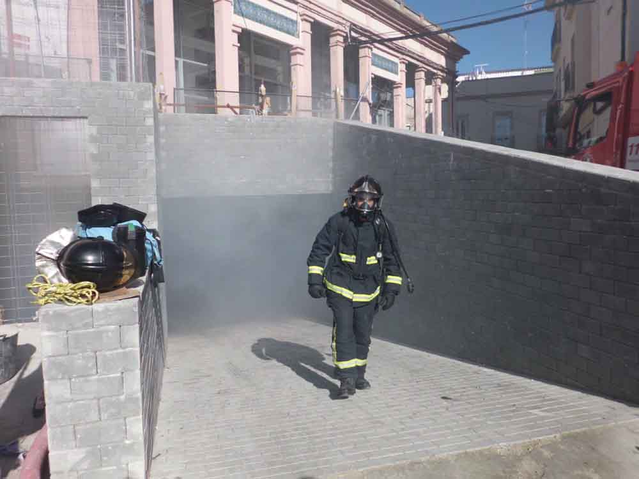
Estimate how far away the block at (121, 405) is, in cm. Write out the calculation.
Opposite edges: (98, 409), (140, 405)
Actual size ≈ 18.3 cm
Size in pixels = √((140 - 98)² + (409 - 405)²) = 42 px
Focal length ≈ 480 px
Depth = focal length · actual size / size in pixels = 480 · 18.3 / 42 = 209.1 cm
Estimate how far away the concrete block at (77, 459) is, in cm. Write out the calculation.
Opposite edges: (49, 462), (98, 458)
Actual size ≈ 20.9 cm
Size in pixels = √((98 - 49)² + (462 - 458)²) = 49 px
Depth = focal length · actual size / size in pixels = 480 · 20.9 / 49 = 204.7 cm
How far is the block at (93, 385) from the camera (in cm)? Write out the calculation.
Opposite edges: (70, 389), (123, 384)
Actual size ≈ 22.7 cm
Size in pixels = √((123 - 70)² + (389 - 384)²) = 53 px
Depth = focal length · actual size / size in pixels = 480 · 22.7 / 53 = 205.6 cm
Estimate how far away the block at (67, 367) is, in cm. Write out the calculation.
Opposite edges: (43, 369), (97, 362)
Actual size ≈ 22.7 cm
Size in pixels = √((97 - 43)² + (369 - 362)²) = 54 px
Depth = focal length · actual size / size in pixels = 480 · 22.7 / 54 = 201.8 cm
